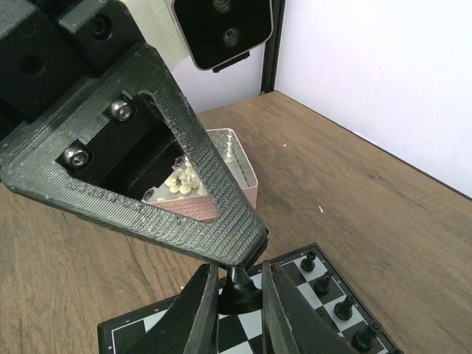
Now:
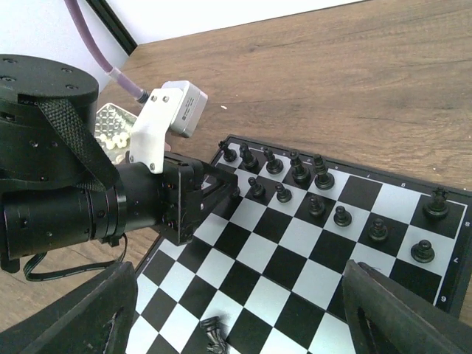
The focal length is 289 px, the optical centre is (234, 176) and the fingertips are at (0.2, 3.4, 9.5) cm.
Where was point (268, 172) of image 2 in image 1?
[334, 311]
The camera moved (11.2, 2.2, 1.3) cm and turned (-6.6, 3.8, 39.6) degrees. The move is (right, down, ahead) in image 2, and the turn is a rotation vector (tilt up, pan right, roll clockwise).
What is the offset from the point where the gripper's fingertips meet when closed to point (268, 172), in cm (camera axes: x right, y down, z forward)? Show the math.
Same point in image 1: (334, 311)
Lens distortion: small
Without the rotation = (334, 311) rotated by (6.6, -3.8, -39.6) degrees = (360, 190)
Shift in x = 360 − 268 = 92 px
Pixels from centre = 360 − 234 = 126 px
Depth = (focal length × move right − pixels from centre × move ahead) / shift = (289 × 11.2 − 126 × 1.3) / 92 = (3236.8 − 163.8) / 92 = 3073 / 92 = 33.4 cm
Right of the camera = (x − centre x) × depth / focal length = (268 − 234) × 33.4 / 289 = 3.9 cm
Down from the camera = (y − centre y) × depth / focal length = (172 − 176) × 33.4 / 289 = -0.5 cm
From the fingertips = (right, down, depth) − fingertips = (3.9, -0.5, 33.4) − (0.2, 3.4, 9.5) = (3.7, -3.9, 23.9) cm
Between the fingers? no
